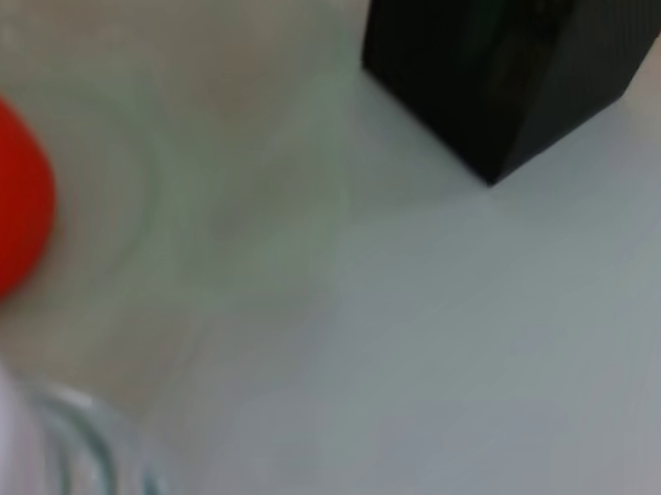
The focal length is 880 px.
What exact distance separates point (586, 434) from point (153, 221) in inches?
6.00

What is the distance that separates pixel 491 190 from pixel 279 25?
104 millimetres

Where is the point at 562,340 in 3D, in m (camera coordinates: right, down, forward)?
(0.074, 0.030, 0.286)

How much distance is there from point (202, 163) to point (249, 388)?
83 mm

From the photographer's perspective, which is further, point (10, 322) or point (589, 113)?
point (589, 113)

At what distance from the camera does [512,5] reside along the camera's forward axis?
0.246 meters

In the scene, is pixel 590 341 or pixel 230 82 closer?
pixel 590 341

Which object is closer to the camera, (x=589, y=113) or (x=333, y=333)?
(x=333, y=333)

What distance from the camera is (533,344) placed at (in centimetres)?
28.4

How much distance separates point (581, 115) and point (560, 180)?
25 mm

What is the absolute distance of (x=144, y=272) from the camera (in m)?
0.284

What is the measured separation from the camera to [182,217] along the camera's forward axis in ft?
0.969

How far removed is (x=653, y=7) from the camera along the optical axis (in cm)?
27.2

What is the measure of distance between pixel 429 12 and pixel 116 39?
0.122 metres

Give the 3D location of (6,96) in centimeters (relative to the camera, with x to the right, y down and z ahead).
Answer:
(-11.5, -5.4, 31.3)

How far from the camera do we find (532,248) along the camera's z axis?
30.1 centimetres

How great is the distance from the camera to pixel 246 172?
0.306 m

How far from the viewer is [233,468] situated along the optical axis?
257mm

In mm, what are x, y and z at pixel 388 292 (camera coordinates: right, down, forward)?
(19, 15, 288)

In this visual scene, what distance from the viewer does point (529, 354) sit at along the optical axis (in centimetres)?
28.2

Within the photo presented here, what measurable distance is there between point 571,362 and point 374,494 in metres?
0.077
